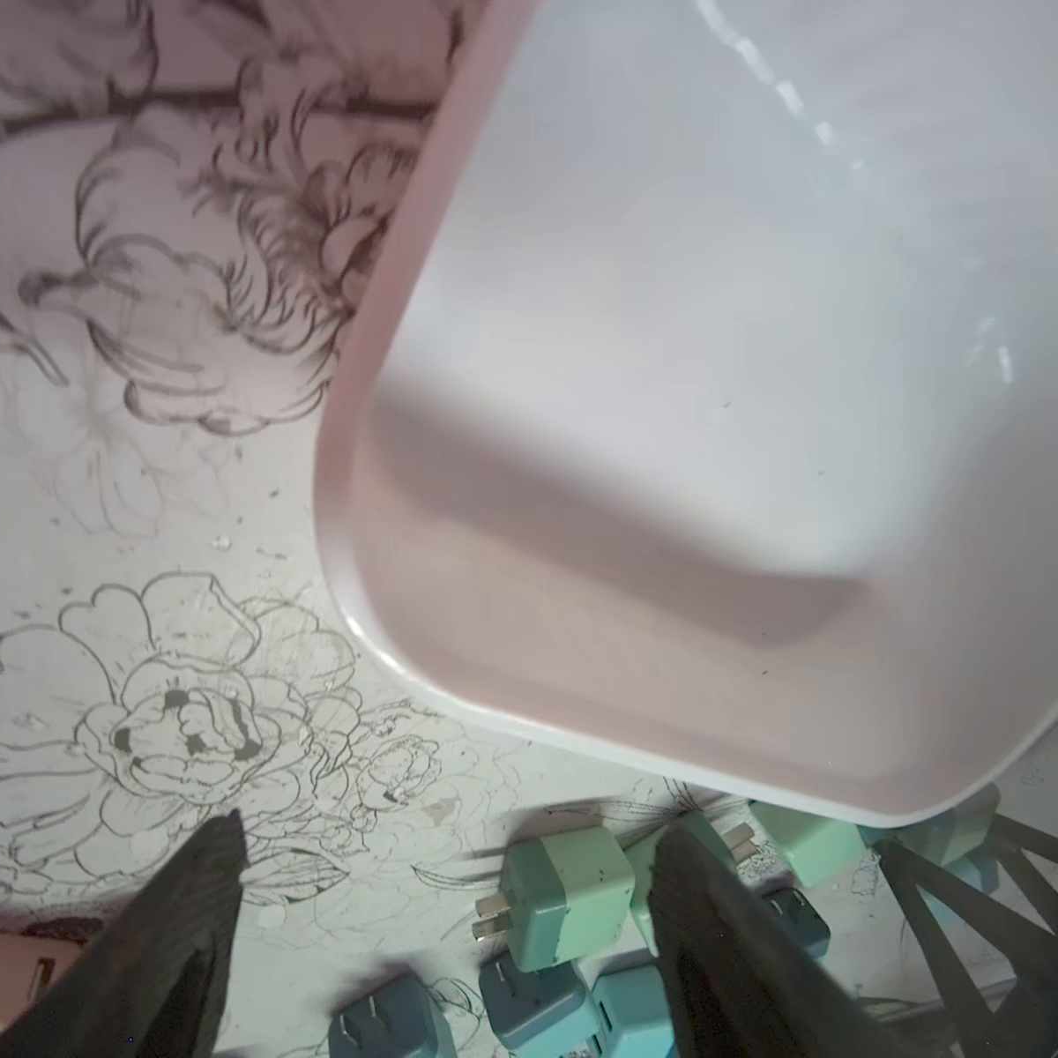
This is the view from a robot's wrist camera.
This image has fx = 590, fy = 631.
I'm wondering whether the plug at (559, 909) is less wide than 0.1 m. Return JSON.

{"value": true}

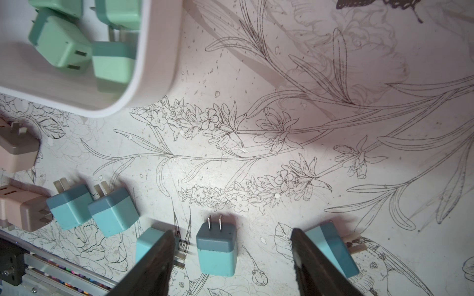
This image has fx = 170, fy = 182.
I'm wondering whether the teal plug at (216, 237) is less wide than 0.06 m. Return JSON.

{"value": true}

